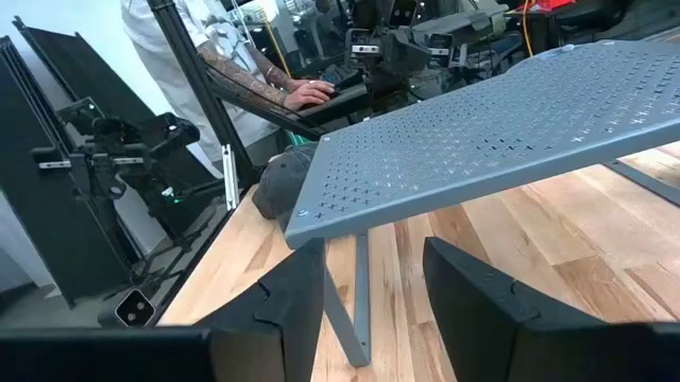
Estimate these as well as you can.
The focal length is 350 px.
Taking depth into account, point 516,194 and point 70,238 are 334.0 cm apart.
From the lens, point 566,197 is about 36.9 cm away.
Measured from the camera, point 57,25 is 279.7 cm away.
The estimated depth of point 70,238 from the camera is 270.3 cm.
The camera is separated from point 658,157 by 37.5 cm.
